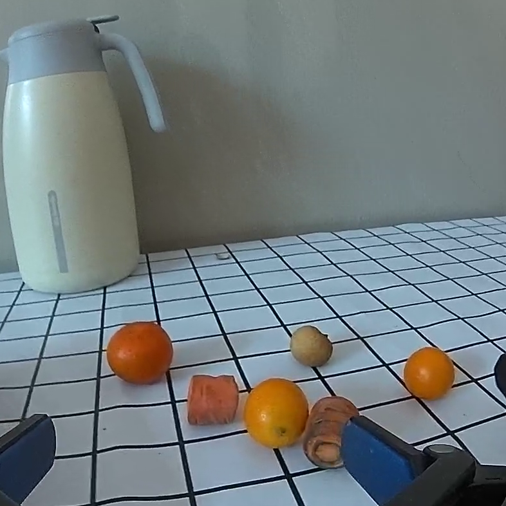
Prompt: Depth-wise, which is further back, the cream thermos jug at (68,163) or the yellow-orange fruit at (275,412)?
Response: The cream thermos jug.

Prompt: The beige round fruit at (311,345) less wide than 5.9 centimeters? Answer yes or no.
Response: Yes.

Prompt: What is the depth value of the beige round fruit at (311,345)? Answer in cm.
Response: 30.6 centimeters.

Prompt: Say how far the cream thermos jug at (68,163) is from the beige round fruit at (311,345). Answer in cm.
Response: 28.3 centimeters.

